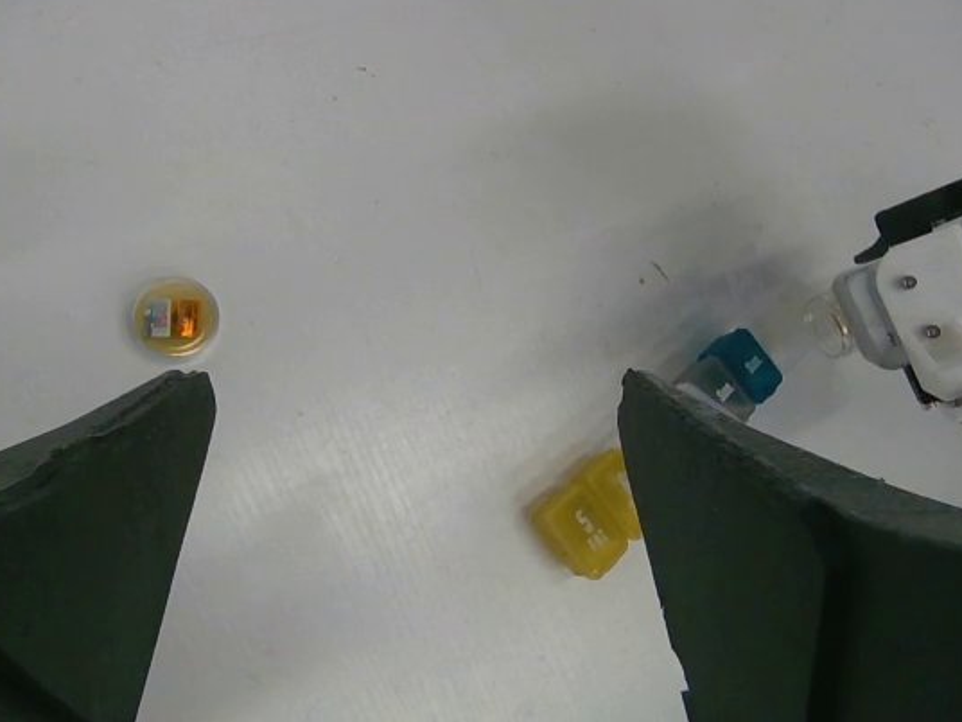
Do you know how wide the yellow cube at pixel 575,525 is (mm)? 43
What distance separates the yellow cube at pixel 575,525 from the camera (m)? 0.340
